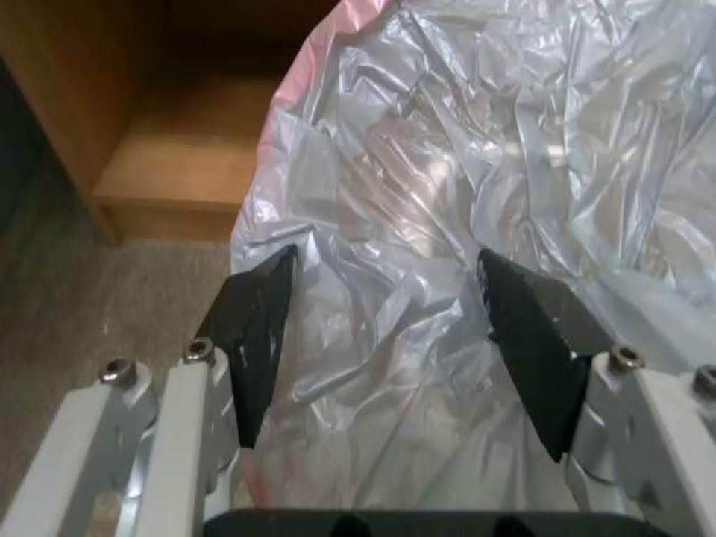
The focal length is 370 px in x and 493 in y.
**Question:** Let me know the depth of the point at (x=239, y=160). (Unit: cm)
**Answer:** 44.6 centimeters

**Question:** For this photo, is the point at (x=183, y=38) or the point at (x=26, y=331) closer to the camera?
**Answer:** the point at (x=26, y=331)

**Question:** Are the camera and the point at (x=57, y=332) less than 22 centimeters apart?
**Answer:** no

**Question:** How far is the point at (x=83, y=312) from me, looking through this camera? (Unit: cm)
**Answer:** 40.9 centimeters

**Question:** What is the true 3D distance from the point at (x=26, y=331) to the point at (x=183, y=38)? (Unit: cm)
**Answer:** 37.0 centimeters

